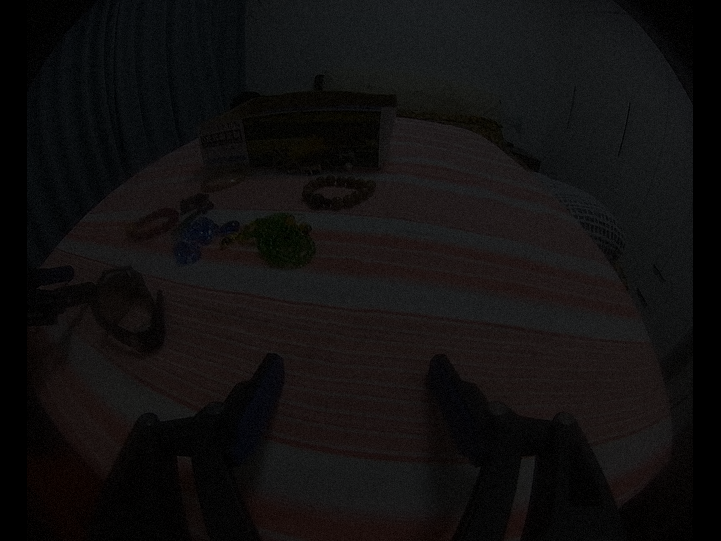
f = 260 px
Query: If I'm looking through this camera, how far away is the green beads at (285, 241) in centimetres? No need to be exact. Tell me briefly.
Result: Approximately 19 cm.
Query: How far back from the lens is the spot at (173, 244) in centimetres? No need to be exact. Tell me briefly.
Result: It's about 20 cm away.
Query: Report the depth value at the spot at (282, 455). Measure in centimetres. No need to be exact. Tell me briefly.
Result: Its depth is about 9 cm.
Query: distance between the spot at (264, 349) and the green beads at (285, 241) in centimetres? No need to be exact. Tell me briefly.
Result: Close to 9 cm.
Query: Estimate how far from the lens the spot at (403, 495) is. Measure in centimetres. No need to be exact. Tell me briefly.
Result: I'd say 8 cm.
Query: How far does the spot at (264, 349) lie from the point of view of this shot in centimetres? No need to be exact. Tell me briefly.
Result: The depth is 13 cm.
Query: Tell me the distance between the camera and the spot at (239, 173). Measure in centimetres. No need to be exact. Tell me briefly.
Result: 31 cm from the camera.
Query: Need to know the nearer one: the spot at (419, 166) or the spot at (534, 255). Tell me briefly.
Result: The spot at (534, 255) is in front.
